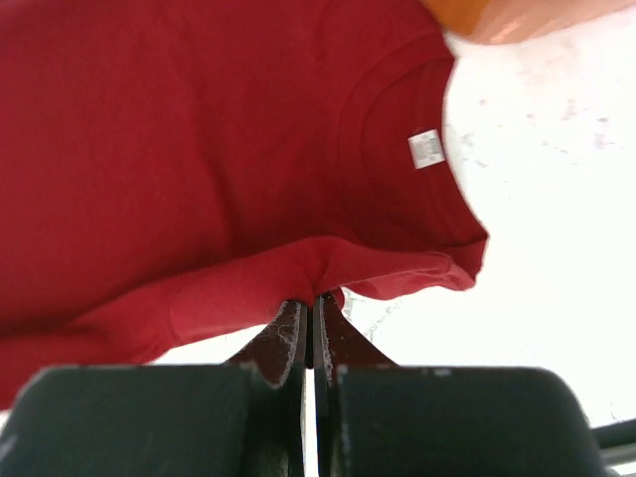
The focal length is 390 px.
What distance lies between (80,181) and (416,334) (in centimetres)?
32.5

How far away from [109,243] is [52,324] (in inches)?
3.95

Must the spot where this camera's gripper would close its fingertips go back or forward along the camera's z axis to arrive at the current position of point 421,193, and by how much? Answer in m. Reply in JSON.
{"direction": "forward", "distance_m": 0.163}

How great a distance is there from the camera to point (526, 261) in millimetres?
317

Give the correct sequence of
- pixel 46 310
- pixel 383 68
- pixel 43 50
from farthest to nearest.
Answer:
pixel 46 310, pixel 43 50, pixel 383 68

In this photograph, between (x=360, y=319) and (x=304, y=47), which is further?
(x=360, y=319)

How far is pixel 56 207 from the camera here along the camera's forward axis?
0.349m

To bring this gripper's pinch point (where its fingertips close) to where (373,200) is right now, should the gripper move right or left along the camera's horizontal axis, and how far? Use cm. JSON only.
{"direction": "right", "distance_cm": 4.8}

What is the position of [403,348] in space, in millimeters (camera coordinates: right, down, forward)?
(77, 95, 339)

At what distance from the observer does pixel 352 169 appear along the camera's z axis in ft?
1.034

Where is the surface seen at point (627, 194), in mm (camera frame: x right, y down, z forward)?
(244, -35, 301)

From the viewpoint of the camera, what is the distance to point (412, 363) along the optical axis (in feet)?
1.116

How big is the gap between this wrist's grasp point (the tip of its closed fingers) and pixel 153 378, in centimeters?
11.6

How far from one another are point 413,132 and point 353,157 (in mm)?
51

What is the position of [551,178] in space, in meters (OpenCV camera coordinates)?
(0.186, -0.048, 0.304)

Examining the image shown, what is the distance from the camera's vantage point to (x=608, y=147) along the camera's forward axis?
29.7 centimetres

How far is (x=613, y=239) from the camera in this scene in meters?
0.307

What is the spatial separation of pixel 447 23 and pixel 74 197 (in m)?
0.343

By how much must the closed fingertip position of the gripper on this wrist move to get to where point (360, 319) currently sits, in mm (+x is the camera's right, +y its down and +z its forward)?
(40, 49, 189)

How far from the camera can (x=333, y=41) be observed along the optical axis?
303 mm

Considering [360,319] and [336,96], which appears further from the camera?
[360,319]

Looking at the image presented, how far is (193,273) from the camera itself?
334mm

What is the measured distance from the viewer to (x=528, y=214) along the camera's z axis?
31.0 centimetres

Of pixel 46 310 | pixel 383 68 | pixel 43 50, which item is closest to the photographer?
pixel 383 68

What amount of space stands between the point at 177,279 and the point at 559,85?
1.132 ft

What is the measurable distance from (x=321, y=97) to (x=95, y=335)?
28.1 cm

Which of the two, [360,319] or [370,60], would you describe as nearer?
[370,60]
